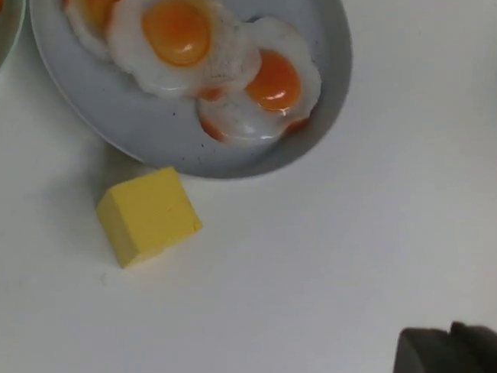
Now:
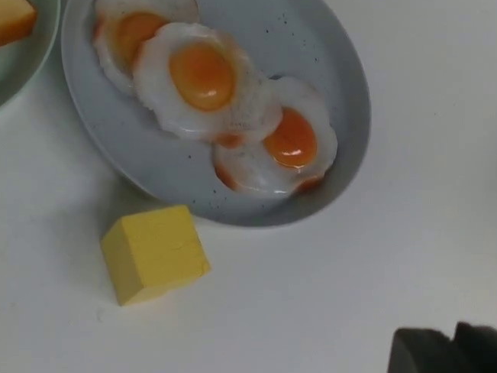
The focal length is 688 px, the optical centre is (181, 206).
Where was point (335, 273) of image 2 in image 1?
[329, 209]
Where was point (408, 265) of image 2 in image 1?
[401, 192]
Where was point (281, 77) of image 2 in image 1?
[257, 19]
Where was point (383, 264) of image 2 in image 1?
[377, 194]
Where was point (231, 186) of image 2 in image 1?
[218, 138]
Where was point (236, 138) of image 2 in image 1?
[217, 90]
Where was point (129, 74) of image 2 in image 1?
[103, 39]
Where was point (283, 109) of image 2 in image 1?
[262, 53]
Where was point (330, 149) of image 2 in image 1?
[314, 86]
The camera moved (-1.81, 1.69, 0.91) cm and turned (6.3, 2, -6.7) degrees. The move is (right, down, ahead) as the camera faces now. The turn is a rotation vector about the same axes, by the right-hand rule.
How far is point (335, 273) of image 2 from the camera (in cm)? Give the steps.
Match in image 1: (329, 209)
Lens distortion: small
With the camera's turn undone = (329, 209) rotated by (-6.3, -2, 6.7) degrees = (299, 300)
Shift in x = 299 − 335 = -36 px
Pixels from centre = 299 − 181 = 118 px
Depth = (focal length × move right − pixels from centre × move ahead) ÷ shift = (688 × (-1.81) − 118 × 0.91) ÷ (-36) = (-1245.28 − 107.38) ÷ (-36) = -1352.66 ÷ (-36) = 37.6 cm
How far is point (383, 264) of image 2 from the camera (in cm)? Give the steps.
Match in image 1: (377, 194)
Lens distortion: small
With the camera's turn undone = (377, 194) rotated by (-6.3, -2, 6.7) degrees = (348, 291)
Shift in x = 348 − 383 = -35 px
Pixels from centre = 348 − 181 = 167 px
Depth = (focal length × move right − pixels from centre × move ahead) ÷ shift = (688 × (-1.81) − 167 × 0.91) ÷ (-35) = (-1245.28 − 151.97) ÷ (-35) = -1397.25 ÷ (-35) = 39.9 cm
